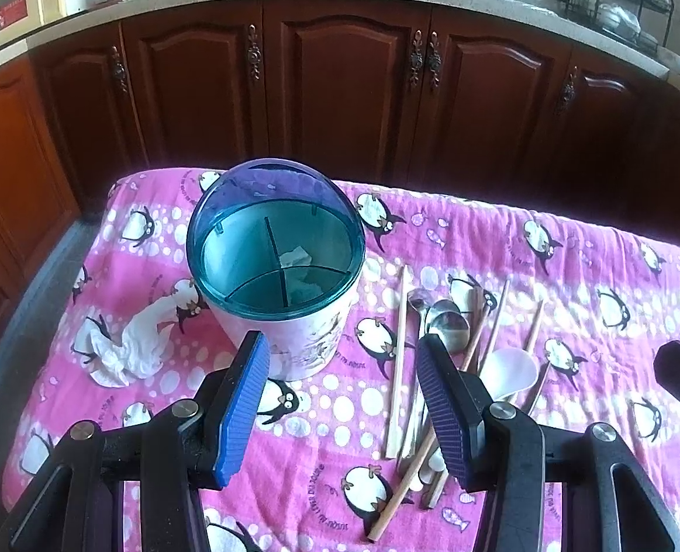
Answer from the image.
Report the depth value at the point at [531, 219]. No need to be exact.
approx. 37 cm
When you look at this picture and think about how far things are from the camera, which would you say is nearer, the point at [594, 401] or the point at [533, 197]?
the point at [594, 401]
How far are the point at [594, 401] and the point at [113, 261] from each other? No need to be exact.
approx. 52 cm
